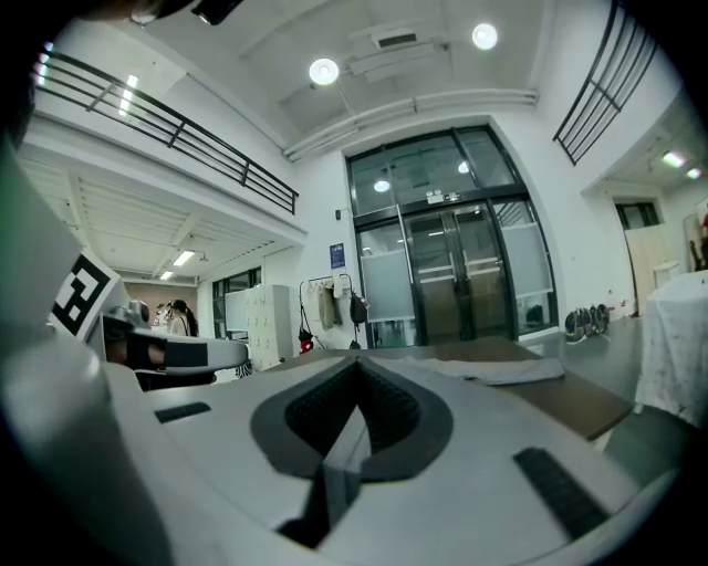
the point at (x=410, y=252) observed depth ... 2.79 m
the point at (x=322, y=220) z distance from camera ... 3.17 m
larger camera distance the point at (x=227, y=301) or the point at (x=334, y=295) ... the point at (x=227, y=301)
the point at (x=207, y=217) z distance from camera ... 1.67 m
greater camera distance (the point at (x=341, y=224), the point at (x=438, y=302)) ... the point at (x=341, y=224)
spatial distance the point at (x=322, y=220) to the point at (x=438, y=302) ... 2.61 m
